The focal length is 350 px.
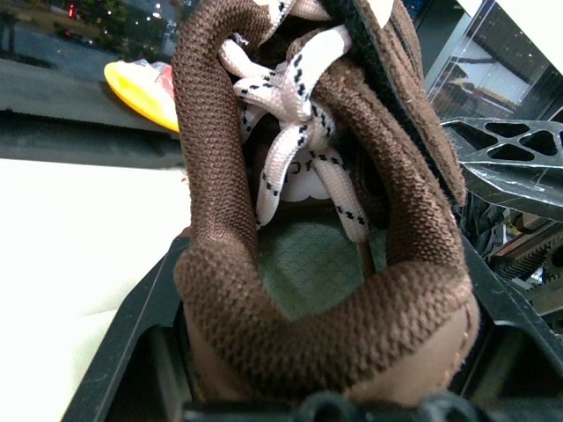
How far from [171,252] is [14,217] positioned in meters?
0.319

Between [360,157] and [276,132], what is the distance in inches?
0.65

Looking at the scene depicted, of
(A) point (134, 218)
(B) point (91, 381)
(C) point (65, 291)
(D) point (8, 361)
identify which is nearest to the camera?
(B) point (91, 381)

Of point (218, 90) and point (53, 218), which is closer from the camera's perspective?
point (218, 90)

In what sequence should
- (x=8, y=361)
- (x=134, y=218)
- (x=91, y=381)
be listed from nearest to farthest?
(x=91, y=381) → (x=8, y=361) → (x=134, y=218)

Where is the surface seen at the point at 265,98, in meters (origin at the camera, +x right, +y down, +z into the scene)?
(-0.003, -0.021, 0.061)

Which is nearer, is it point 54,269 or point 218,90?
point 218,90

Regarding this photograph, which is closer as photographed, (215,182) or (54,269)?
(215,182)

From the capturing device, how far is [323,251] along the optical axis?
0.275ft

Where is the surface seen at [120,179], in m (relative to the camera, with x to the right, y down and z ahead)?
(-0.204, -0.042, 0.434)

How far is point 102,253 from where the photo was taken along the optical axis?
32.0cm

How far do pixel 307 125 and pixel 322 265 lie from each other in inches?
1.42

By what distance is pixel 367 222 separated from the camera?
7.0 centimetres

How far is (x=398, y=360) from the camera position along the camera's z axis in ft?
0.168

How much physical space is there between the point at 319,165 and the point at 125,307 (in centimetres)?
4.7

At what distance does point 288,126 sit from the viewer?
2.45 inches

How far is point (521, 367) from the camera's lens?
61mm

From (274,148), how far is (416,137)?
0.081 feet

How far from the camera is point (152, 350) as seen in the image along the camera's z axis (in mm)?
63

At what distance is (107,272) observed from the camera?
0.304 m

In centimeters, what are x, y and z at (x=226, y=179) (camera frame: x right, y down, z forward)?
(-1.0, -0.6, 6.1)

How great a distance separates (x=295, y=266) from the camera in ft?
0.277

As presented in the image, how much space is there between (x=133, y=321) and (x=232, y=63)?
51mm
